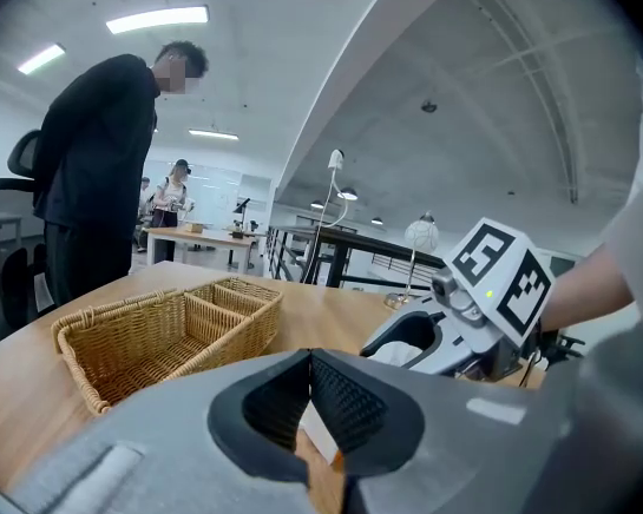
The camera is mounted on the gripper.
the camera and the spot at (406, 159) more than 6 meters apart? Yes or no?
no
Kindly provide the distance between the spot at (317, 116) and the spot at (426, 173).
approximately 4.34 meters
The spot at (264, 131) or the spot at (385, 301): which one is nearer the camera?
the spot at (385, 301)
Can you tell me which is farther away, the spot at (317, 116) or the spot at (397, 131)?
the spot at (397, 131)
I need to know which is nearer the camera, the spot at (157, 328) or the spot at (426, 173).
the spot at (157, 328)
